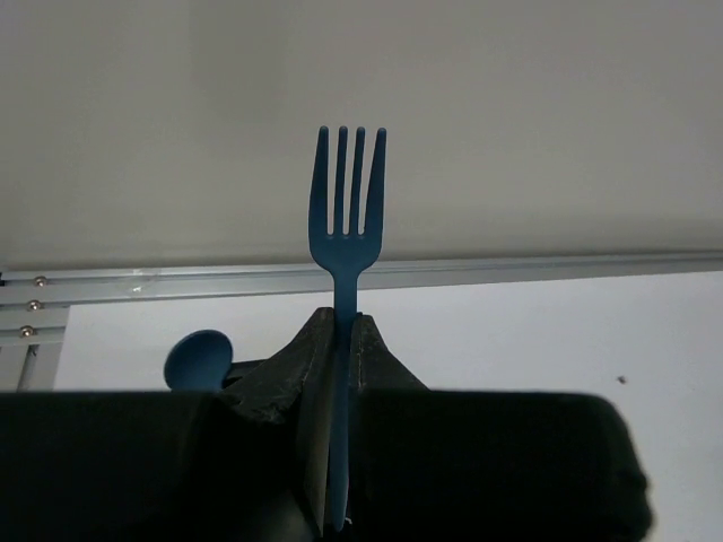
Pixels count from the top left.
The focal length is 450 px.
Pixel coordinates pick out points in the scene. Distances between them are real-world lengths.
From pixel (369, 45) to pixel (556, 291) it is 39.1 centimeters.
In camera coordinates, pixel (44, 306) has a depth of 43.4 centimeters.
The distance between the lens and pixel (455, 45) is 34.8 centimeters.
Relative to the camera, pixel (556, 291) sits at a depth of 56.9 centimeters.
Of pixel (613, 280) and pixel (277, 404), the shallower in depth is pixel (277, 404).
